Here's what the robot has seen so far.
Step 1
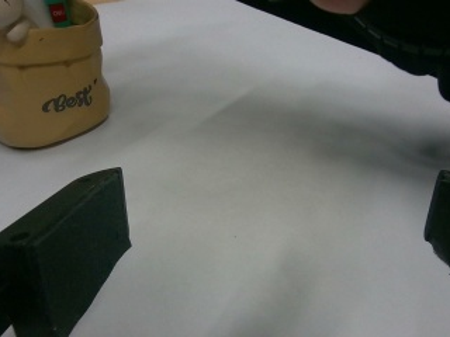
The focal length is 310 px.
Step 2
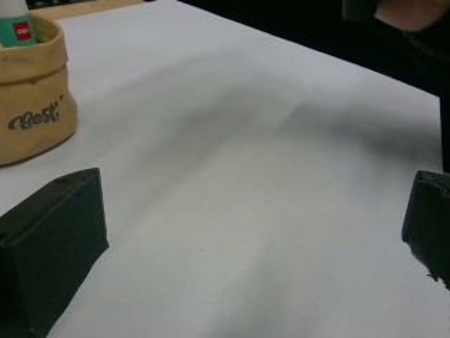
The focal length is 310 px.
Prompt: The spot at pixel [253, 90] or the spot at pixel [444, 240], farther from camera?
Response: The spot at pixel [253, 90] is further away.

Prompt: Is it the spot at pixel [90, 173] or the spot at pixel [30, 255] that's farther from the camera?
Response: The spot at pixel [90, 173] is farther.

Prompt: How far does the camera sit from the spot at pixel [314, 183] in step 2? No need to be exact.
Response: That's 25 cm.

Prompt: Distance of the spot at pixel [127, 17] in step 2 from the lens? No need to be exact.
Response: 46 cm from the camera.

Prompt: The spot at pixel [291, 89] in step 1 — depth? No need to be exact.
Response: 34 cm.

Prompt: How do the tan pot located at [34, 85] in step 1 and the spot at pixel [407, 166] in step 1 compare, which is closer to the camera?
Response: The tan pot located at [34, 85] in step 1 sits closer.

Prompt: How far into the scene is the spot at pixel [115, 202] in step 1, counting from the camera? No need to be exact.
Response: 9 cm, roughly.

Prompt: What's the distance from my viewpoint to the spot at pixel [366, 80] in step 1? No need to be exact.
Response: Somewhere near 39 cm.

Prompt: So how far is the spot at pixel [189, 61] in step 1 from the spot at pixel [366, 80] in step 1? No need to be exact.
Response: 23 cm

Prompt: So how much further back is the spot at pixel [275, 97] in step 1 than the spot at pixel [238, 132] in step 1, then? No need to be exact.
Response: 5 cm, approximately.

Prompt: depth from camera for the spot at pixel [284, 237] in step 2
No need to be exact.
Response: I'd say 20 cm.

